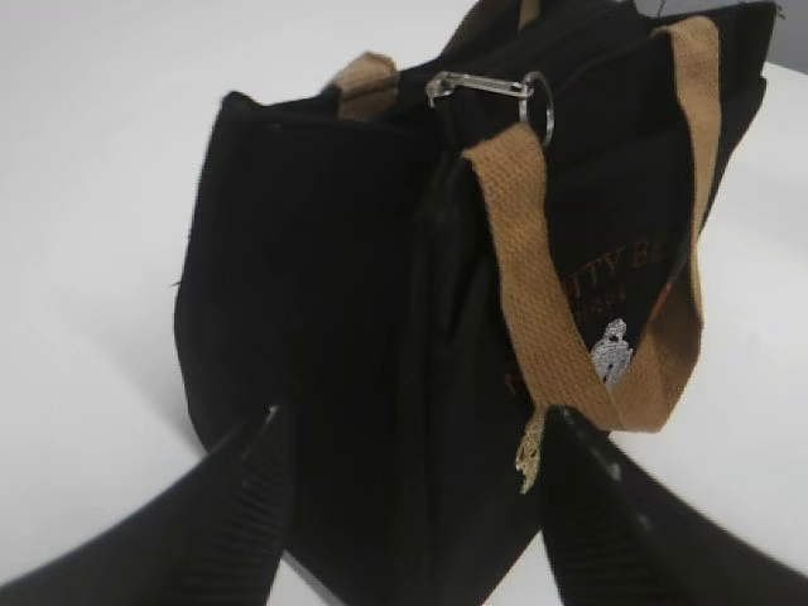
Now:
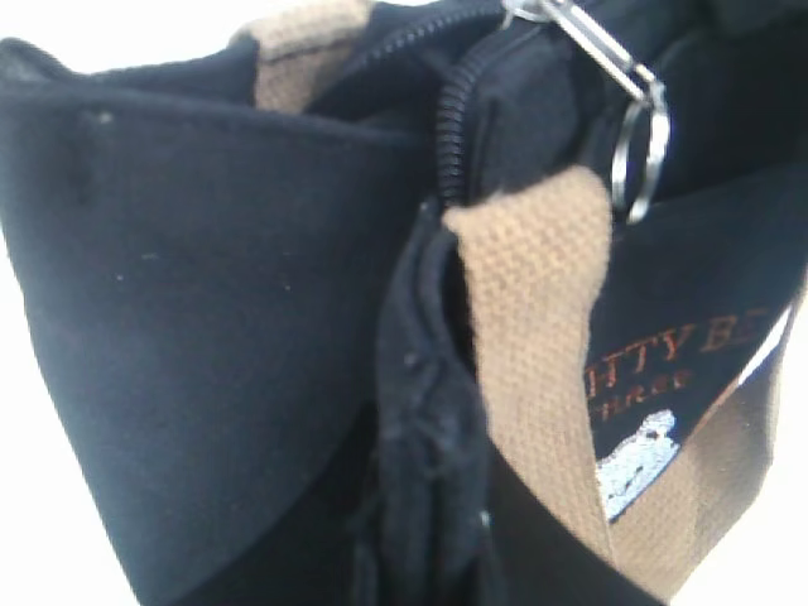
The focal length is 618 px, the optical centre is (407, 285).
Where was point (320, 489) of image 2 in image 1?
on the gripper
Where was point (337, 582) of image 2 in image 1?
on the gripper
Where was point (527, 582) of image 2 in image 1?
on the gripper
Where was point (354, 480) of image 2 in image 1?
on the gripper
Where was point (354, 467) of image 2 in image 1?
on the gripper
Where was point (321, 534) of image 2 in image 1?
on the gripper
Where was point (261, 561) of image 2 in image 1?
on the gripper
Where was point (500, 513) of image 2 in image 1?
on the gripper
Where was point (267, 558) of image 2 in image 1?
on the gripper
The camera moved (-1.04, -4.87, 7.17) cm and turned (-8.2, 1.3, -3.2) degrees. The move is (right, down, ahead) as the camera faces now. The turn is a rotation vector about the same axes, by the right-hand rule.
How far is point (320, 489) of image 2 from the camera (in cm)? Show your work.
Match in image 1: it moves with the camera, so can't triangulate
Estimated depth ≈ 8.6 cm
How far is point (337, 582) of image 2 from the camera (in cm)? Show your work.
Match in image 1: it moves with the camera, so can't triangulate
Estimated depth ≈ 6.5 cm
